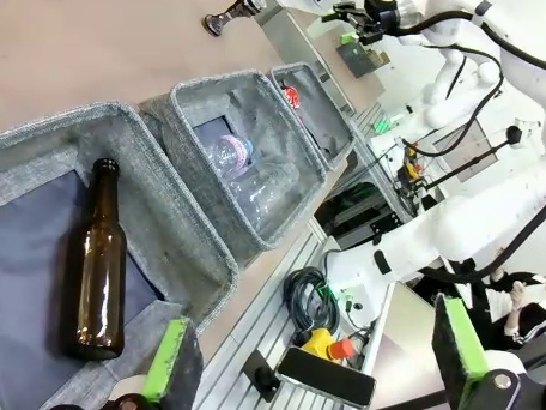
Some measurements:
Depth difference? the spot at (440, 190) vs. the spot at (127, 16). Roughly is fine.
Close to 1.67 m.
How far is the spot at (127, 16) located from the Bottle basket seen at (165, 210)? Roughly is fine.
0.40 m or so.
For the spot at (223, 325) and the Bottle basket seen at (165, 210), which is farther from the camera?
It's the spot at (223, 325).
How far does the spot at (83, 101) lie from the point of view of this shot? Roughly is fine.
Close to 0.48 m.
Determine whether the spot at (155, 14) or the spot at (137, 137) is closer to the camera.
The spot at (137, 137) is nearer the lens.
